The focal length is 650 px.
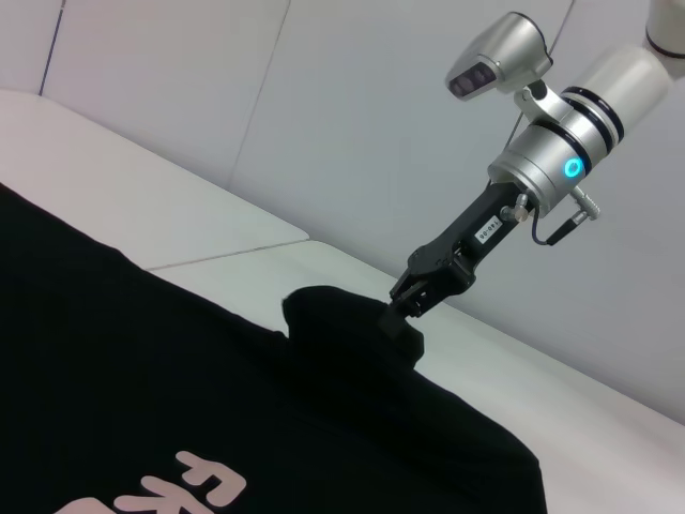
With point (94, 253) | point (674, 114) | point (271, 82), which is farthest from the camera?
point (271, 82)

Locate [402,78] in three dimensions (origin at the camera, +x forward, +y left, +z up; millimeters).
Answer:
(840, -87, 233)

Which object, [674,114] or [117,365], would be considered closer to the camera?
[117,365]

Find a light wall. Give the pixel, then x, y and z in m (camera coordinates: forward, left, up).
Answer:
(322, 107), at (0.888, 0.017, 0.208)

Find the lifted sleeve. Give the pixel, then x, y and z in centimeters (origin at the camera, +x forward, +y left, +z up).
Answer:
[343,327], at (49.8, -0.6, -5.1)

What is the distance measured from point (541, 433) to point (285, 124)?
0.536 metres

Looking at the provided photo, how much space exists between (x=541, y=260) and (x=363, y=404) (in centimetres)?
42.2

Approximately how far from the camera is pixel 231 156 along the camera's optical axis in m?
0.951

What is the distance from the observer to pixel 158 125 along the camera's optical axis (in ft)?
3.249

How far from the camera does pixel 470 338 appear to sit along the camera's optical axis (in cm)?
76.4

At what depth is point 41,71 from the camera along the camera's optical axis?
3.419 ft

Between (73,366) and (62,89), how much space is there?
761 millimetres

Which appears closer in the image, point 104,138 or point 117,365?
point 117,365

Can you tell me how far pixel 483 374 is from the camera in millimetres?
672

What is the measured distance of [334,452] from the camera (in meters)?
0.433

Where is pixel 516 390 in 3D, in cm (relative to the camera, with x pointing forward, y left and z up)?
(66.8, -18.5, -13.3)

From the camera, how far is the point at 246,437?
0.415 metres

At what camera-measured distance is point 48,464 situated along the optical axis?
0.334 metres

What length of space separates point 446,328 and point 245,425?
0.389m
